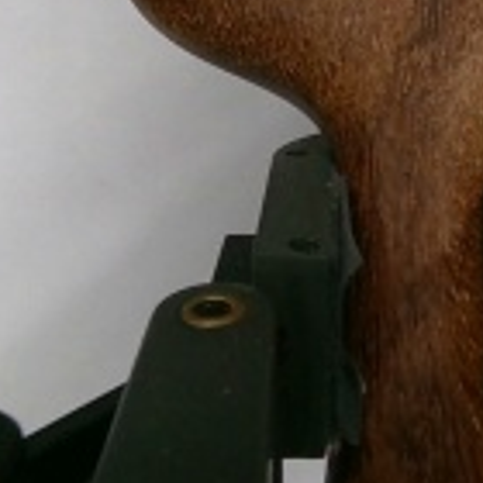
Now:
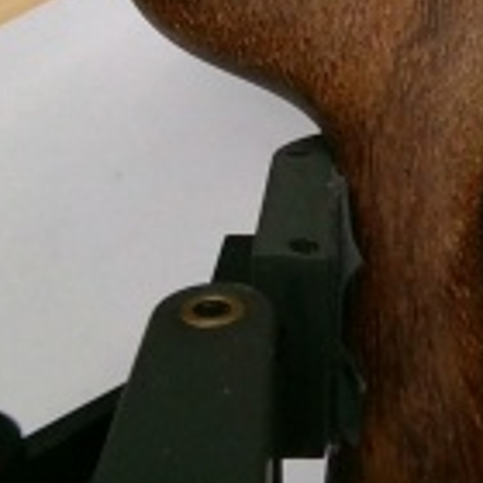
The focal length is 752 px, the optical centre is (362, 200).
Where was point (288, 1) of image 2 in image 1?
moved
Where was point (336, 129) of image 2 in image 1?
on the gripper
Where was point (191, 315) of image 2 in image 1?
on the gripper
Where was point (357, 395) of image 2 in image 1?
on the gripper
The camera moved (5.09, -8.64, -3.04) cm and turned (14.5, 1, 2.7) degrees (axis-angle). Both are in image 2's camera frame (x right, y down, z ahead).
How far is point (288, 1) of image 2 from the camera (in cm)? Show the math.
In image 1: it moved, so can't triangulate
Depth by eye ≈ 8.6 cm
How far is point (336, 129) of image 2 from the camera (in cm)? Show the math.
In image 1: it moves with the camera, so can't triangulate
Depth by eye ≈ 8.6 cm
